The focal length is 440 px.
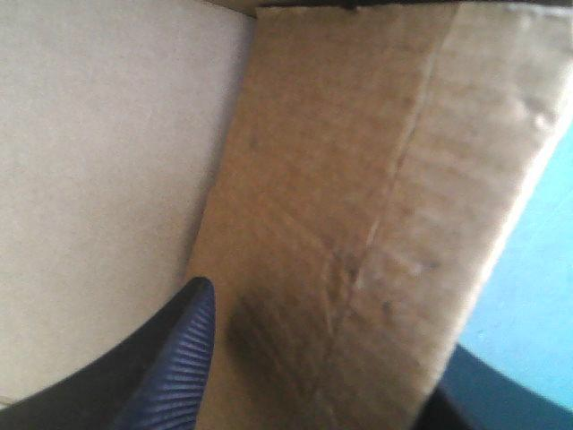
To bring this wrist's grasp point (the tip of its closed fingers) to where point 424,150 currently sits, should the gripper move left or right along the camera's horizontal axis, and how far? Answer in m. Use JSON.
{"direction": "right", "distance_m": 0.023}

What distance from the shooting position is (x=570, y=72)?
63mm

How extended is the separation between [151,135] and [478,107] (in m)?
0.129

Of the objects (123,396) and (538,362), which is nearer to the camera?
(123,396)

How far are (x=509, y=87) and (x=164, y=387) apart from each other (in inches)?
2.93

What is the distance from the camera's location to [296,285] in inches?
4.01

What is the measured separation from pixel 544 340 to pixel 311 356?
0.160 meters

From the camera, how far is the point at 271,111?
13.2 cm

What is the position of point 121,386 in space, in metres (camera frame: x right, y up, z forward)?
(-0.025, -0.030, 0.069)

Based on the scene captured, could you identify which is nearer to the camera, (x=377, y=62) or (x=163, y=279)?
(x=377, y=62)

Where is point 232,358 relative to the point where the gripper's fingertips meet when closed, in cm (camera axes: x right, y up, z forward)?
(-1.6, -1.4, 0.1)

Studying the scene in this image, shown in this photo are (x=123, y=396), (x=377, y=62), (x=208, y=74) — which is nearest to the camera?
(x=123, y=396)

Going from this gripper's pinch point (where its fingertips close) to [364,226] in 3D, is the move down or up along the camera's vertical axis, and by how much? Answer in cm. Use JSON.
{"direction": "up", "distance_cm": 2.6}

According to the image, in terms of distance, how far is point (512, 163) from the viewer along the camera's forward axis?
0.067m

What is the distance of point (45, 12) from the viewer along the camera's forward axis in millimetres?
159

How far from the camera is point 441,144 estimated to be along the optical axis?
0.076m

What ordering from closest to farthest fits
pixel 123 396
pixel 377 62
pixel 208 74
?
pixel 123 396
pixel 377 62
pixel 208 74

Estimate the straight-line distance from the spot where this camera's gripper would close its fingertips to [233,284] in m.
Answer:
0.020

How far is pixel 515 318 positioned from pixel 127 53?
0.197 meters

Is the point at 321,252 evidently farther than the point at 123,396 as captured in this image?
Yes

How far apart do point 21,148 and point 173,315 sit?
0.370 ft

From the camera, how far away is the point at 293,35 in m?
0.128

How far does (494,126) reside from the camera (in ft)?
0.227

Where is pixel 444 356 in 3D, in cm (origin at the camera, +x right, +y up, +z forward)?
(2.5, -2.6, 7.1)

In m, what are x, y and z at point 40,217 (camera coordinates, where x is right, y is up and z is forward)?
(-0.094, -0.009, 0.172)

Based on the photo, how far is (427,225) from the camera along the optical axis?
0.075 meters
